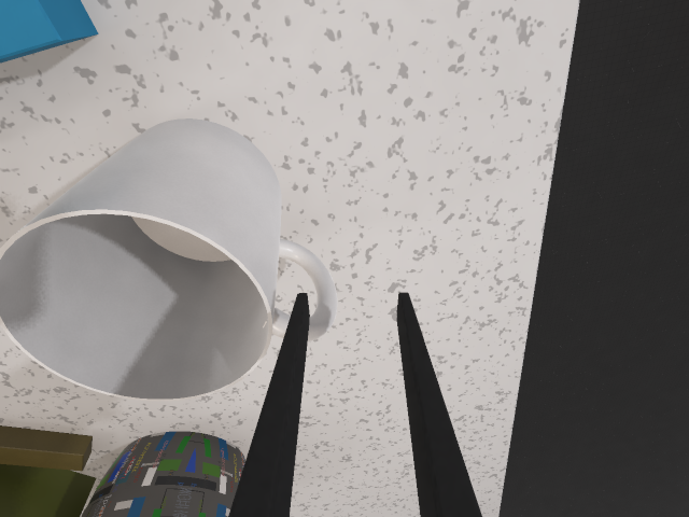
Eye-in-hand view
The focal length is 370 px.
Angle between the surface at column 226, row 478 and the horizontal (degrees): 82 deg
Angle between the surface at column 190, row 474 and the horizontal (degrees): 83 deg
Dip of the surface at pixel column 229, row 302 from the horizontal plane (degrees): 89 deg
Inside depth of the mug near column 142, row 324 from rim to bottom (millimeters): 92 millimetres
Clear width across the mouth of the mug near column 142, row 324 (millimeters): 83 millimetres
